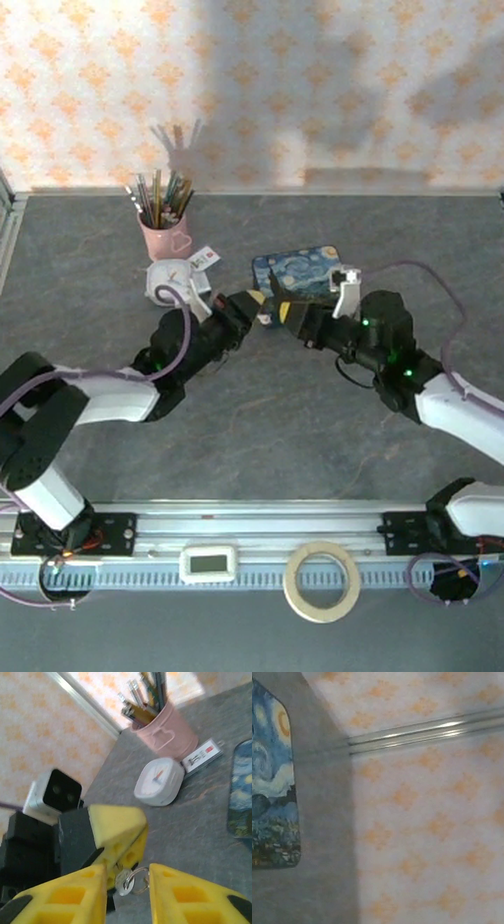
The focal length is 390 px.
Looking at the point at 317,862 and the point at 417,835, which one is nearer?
the point at 317,862

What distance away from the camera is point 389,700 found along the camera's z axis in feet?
2.352

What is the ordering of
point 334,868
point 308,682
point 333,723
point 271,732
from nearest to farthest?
point 271,732
point 334,868
point 308,682
point 333,723

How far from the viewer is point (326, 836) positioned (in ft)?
1.870

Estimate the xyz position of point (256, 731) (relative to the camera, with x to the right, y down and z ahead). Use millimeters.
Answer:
(-79, -44, 258)

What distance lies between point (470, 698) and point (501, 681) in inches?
2.50

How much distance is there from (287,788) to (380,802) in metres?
0.504

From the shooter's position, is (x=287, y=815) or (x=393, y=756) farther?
(x=393, y=756)

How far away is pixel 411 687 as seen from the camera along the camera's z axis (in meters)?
0.688

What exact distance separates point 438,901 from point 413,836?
132 mm

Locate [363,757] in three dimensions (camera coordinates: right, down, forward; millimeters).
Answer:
(-29, -87, 832)

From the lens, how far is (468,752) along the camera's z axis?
77.5 centimetres

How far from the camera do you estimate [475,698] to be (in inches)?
28.63

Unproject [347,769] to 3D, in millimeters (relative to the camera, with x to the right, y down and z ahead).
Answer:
(-58, -53, 737)

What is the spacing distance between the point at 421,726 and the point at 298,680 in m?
0.305

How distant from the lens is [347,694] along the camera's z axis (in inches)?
27.28

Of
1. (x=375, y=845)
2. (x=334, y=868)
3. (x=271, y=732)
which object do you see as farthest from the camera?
(x=375, y=845)

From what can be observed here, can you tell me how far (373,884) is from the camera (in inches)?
28.72

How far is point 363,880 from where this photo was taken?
0.738m

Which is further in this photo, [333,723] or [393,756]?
[393,756]

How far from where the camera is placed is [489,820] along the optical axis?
0.717 m

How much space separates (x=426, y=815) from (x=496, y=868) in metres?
0.164

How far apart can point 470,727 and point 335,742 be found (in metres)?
0.276
